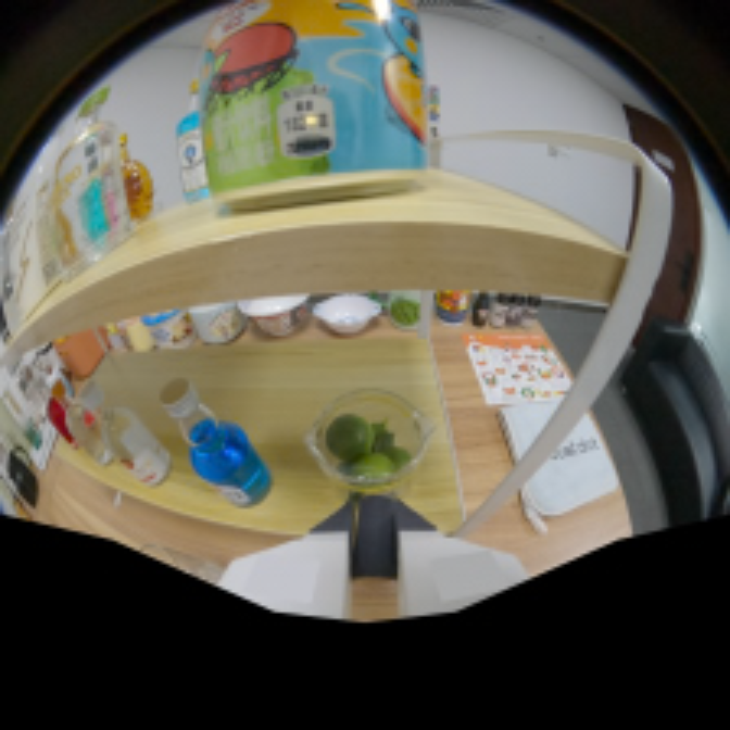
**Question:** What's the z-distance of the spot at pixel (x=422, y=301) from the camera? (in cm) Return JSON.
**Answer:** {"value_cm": 26.2}

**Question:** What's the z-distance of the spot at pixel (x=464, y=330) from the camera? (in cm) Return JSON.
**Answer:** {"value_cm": 56.4}

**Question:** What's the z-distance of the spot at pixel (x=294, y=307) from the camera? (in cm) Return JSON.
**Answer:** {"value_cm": 50.3}

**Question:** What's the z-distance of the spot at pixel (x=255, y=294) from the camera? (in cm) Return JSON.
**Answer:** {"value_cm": 4.2}

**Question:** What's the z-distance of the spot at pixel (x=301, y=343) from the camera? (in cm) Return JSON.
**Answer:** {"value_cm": 29.3}

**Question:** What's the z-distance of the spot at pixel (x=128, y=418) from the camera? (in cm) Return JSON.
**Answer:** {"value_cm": 14.4}

